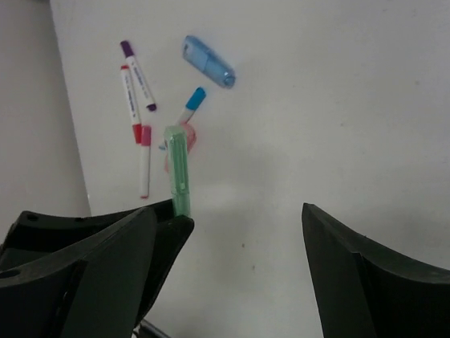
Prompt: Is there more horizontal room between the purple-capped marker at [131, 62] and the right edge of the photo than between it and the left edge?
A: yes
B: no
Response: A

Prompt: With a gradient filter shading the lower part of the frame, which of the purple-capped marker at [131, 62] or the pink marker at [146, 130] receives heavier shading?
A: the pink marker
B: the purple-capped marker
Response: A

